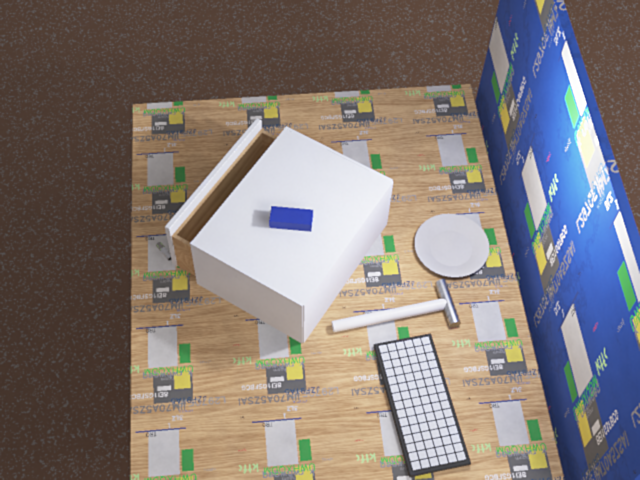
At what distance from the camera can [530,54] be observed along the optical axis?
2.089 meters

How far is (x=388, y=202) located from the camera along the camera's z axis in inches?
86.72

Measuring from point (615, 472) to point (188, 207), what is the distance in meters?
1.022

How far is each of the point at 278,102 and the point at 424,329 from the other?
729mm

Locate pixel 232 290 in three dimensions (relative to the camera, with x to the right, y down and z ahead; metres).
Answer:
(-0.191, 0.110, 2.114)

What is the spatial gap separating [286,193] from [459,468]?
2.253 feet

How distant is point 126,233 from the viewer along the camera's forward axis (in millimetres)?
3031

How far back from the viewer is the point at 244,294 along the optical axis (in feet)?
6.870

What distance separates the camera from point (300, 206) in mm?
2107

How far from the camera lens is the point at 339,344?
212.2 cm

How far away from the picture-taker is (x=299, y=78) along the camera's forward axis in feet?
11.115

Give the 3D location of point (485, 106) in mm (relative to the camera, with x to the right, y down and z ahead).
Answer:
(428, -345, 2507)

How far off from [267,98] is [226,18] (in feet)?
3.778

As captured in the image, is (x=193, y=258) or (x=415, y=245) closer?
(x=193, y=258)

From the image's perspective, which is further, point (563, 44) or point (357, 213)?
point (357, 213)

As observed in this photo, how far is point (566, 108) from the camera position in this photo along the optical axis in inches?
74.09

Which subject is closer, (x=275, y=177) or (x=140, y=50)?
(x=275, y=177)
